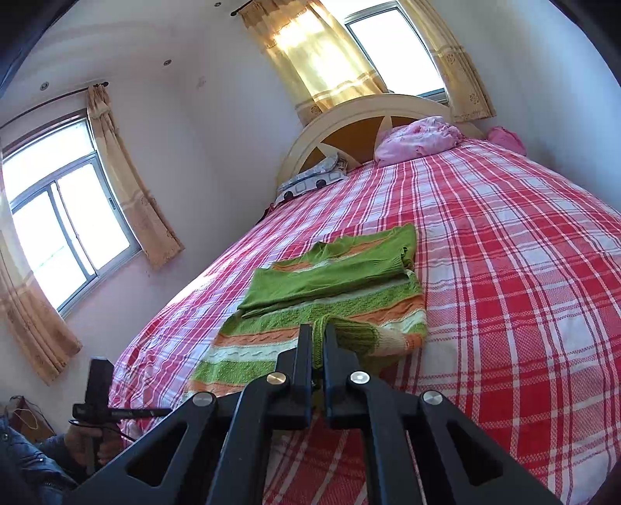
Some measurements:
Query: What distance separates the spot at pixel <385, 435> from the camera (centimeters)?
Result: 5.1 cm
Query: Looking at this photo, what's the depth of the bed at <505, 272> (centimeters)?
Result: 24.6 cm
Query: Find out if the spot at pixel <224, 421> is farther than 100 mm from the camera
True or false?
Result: false
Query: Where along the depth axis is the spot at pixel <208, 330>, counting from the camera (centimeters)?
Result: 52.3 cm
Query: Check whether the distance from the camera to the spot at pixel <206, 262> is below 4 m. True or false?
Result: true
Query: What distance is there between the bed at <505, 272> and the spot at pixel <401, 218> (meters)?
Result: 0.340 m
